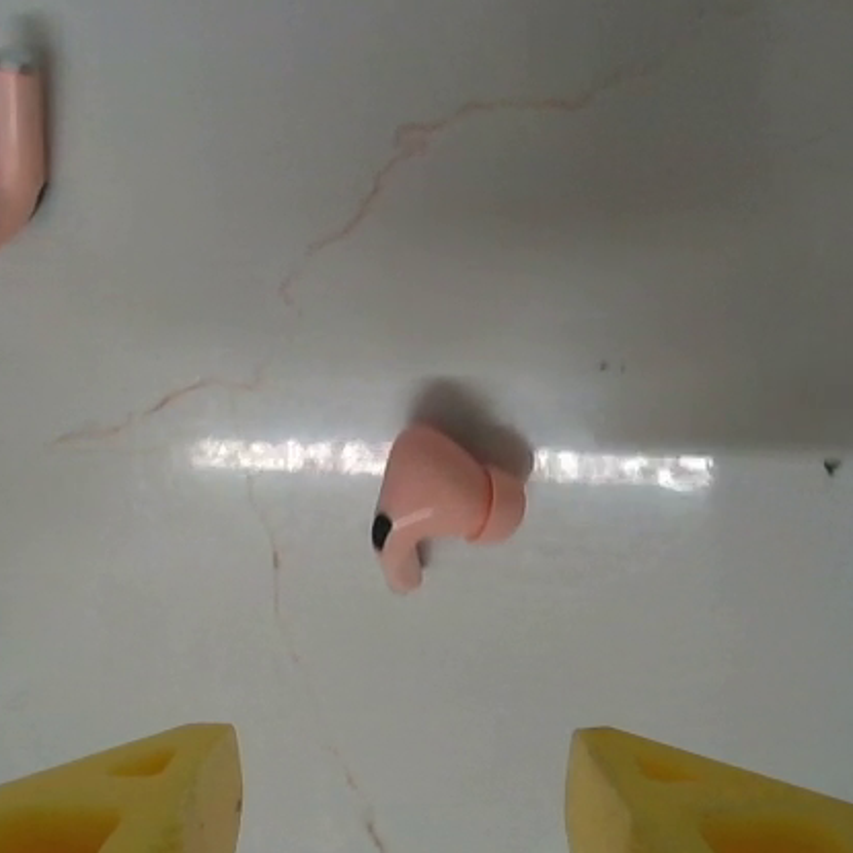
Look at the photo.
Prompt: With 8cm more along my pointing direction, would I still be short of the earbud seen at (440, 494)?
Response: No

